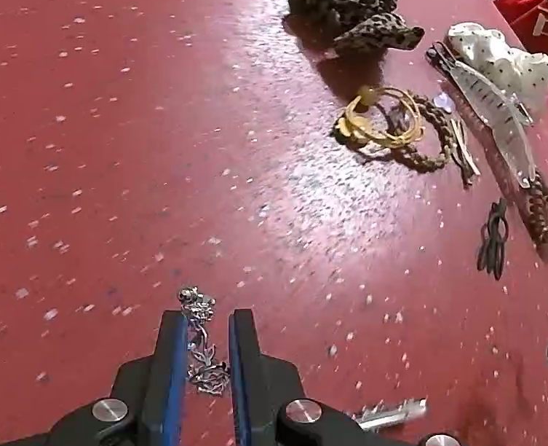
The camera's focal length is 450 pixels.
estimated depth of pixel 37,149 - 21.4 centimeters
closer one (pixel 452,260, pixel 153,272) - pixel 153,272
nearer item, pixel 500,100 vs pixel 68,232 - pixel 68,232
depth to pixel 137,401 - 7.8 centimeters
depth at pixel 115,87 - 24.3 centimeters
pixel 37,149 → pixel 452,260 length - 24.7 centimeters
